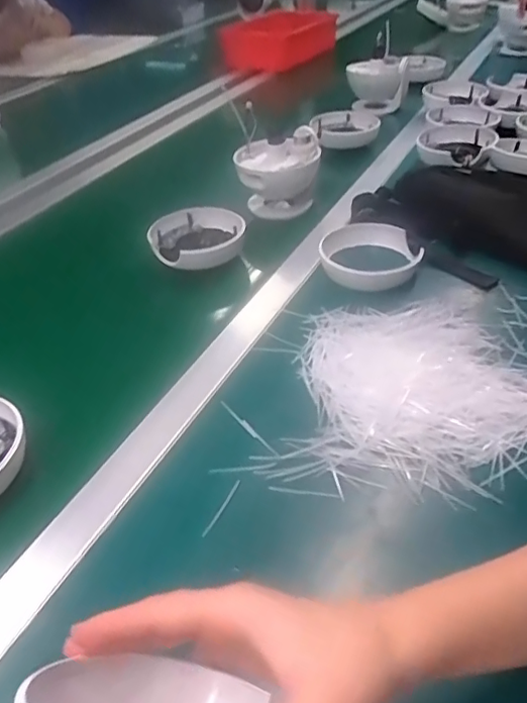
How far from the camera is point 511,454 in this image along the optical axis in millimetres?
448

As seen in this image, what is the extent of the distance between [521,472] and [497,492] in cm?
2.9

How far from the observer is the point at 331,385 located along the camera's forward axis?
0.511m

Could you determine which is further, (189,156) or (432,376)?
(189,156)

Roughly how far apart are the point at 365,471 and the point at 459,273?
32.3 centimetres

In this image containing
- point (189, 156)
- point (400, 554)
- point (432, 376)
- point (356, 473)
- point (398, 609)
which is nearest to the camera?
point (398, 609)

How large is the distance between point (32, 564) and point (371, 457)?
0.453 meters

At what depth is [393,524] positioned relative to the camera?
0.408 metres

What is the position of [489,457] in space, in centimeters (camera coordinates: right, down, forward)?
(17.8, 8.3, 44.6)

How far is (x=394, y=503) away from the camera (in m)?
0.421

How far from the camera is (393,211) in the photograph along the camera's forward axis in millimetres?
731

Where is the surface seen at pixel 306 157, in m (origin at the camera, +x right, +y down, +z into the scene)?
(0.058, -0.262, 0.766)

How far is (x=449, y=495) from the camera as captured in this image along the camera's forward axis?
0.423 metres

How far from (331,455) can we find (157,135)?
2.027 ft

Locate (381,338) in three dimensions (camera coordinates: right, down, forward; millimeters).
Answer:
(115, -12, 554)

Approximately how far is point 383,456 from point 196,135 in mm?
601

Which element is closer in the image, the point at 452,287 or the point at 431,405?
the point at 431,405

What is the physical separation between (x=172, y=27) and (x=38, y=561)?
1896mm

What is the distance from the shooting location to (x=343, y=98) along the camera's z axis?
5.466ft

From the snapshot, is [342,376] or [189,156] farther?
[189,156]

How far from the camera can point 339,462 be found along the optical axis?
451mm

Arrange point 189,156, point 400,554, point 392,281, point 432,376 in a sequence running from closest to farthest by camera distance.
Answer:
point 400,554
point 432,376
point 392,281
point 189,156

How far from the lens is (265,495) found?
1.425ft
